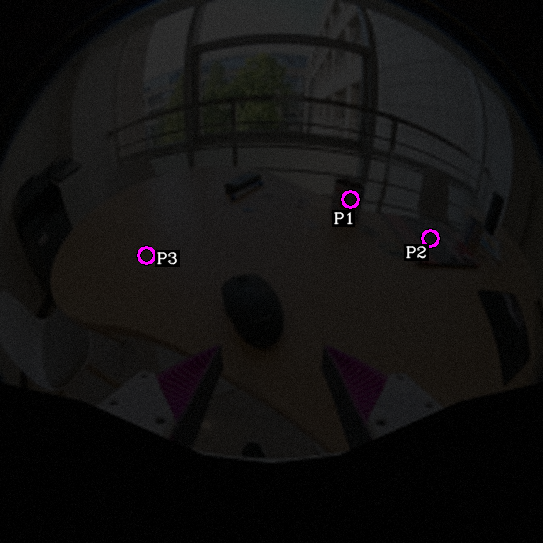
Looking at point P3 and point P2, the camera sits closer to point P3.
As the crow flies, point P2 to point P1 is 241 millimeters.
